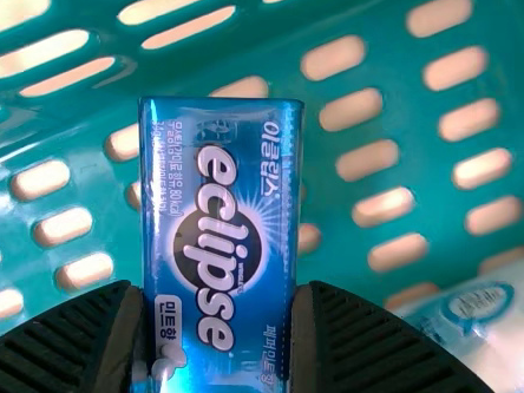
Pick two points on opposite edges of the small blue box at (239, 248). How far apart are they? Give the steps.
True size ≈ 3.8 cm
Endpoints: (143, 247), (295, 249)
Apparent size = √((295 − 143)² + (249 − 247)²) = 152 px
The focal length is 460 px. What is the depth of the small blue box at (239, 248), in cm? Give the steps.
Depth = focal length × true size / apparent size = 460 × 3.8 / 152 = 11.5 cm
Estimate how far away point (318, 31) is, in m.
0.152
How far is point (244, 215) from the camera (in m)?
0.111
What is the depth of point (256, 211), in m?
0.111
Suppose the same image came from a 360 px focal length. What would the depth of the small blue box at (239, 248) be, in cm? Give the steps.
Depth = focal length × true size / apparent size = 360 × 3.8 / 152 = 9.0 cm
